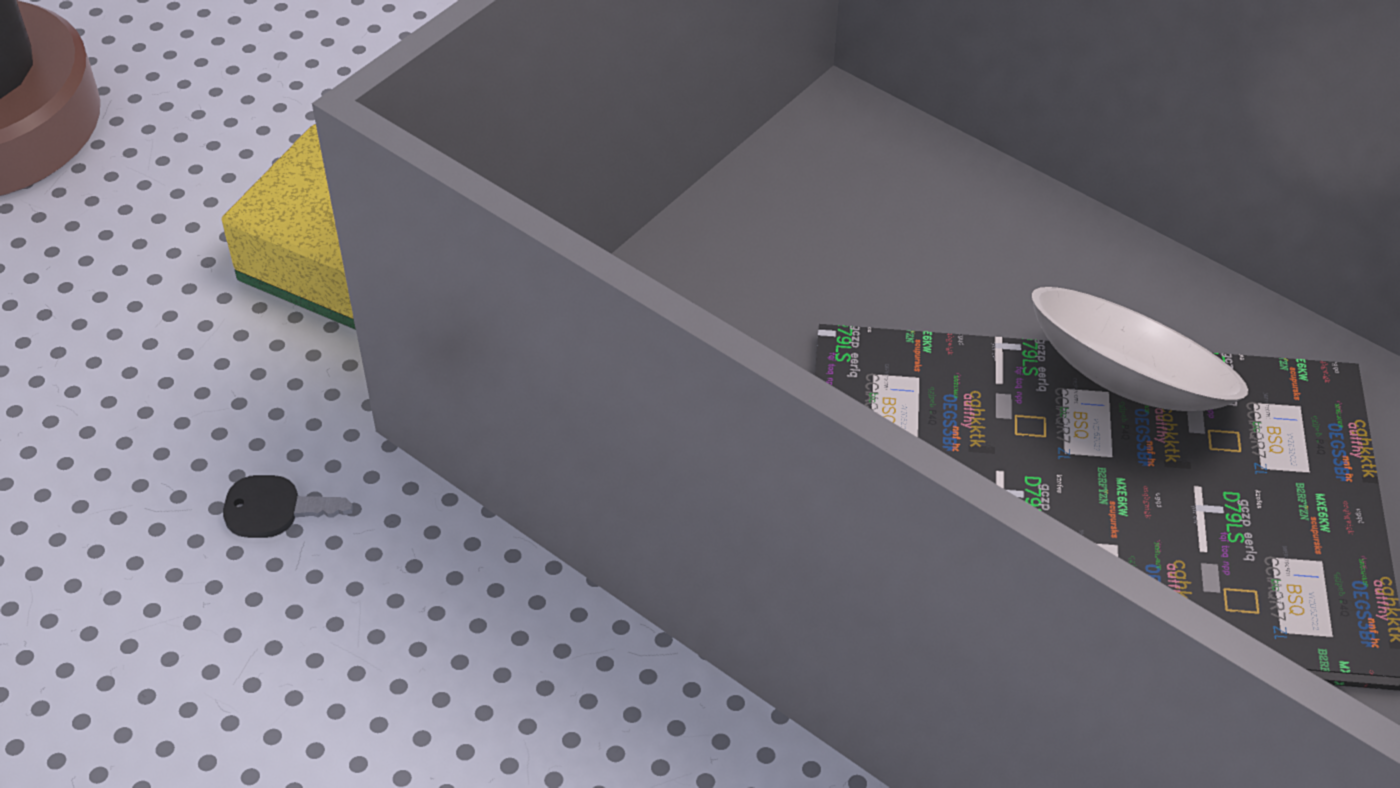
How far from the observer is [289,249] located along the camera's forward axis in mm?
771

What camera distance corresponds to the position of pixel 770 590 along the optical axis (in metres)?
0.626

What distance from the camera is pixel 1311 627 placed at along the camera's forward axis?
2.247 feet

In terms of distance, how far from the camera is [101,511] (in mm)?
730

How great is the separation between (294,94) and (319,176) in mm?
105

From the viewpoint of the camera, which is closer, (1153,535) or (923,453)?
(923,453)

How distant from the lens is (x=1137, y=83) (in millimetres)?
783

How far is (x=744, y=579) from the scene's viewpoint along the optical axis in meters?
0.633

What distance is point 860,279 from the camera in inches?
31.77

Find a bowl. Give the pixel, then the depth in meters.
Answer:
(1135, 350), 0.767 meters

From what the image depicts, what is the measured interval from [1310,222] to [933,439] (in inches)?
7.06

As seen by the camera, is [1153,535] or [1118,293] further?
[1118,293]

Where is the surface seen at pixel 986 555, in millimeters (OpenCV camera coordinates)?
(80, 45, 533)

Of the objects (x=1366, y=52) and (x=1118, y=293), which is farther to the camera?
(x=1118, y=293)

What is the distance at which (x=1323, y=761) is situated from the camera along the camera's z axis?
0.490 m

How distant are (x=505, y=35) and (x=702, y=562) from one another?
19.8cm

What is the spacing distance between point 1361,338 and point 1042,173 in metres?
0.155

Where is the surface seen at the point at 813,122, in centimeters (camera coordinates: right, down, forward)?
(5.2, -12.3, 87.1)
